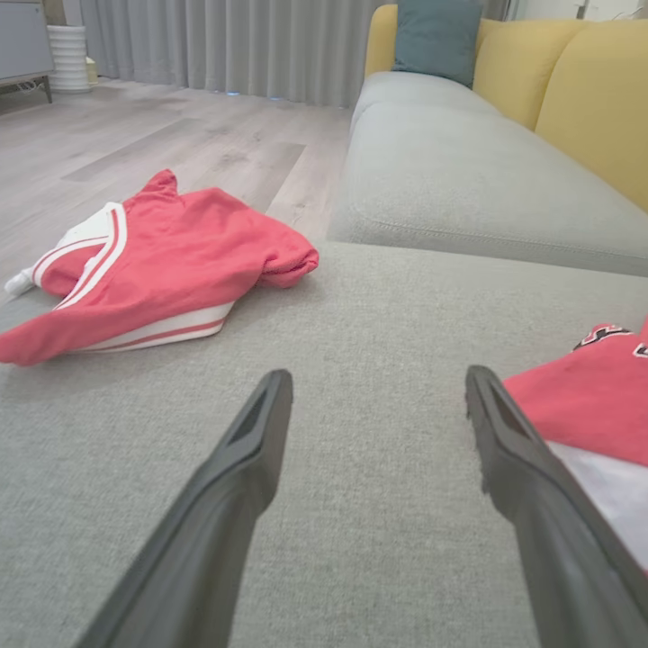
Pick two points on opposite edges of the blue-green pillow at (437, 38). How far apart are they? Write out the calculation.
Real span: about 43.0 cm
Edges: (396, 33), (474, 44)
Span in the image = sqrt((474 - 396)^2 + (44 - 33)^2) = 79 px
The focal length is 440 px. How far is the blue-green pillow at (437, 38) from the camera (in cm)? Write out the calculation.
Distance from the camera = focal length * real span / span in the image = 440 * 43.0 / 79 = 239.5 cm
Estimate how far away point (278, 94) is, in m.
3.38
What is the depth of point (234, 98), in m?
3.22
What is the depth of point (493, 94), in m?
1.99
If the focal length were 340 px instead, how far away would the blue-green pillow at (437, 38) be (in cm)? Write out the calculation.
Distance from the camera = focal length * real span / span in the image = 340 * 43.0 / 79 = 185.1 cm
